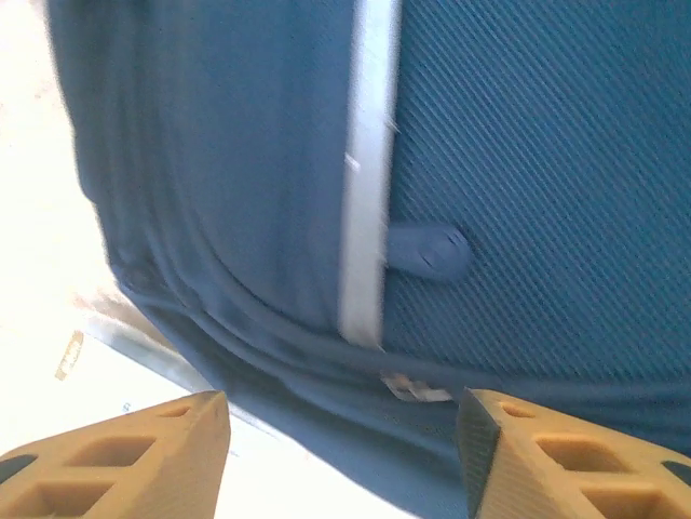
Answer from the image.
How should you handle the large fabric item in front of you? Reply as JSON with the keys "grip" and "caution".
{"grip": "pinch a fold or strip of the cloth firmly between both fingers", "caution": "lift slowly, as the soft material may sag or shift"}
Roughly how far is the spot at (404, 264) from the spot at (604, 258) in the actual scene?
The distance of the spot at (404, 264) from the spot at (604, 258) is about 4.7 centimeters.
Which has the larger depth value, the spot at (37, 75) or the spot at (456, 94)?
Of the spot at (37, 75) and the spot at (456, 94), the more remote from the camera is the spot at (37, 75).
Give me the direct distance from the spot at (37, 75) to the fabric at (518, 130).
The fabric at (518, 130) lies at a distance from the spot at (37, 75) of about 26.7 centimeters.
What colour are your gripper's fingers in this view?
They are a yellowish orange.
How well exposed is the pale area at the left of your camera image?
It is overexposed, so much of it is washed out to near white.
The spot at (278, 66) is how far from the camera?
Seen from the camera, the spot at (278, 66) lies at a depth of 11.6 centimeters.
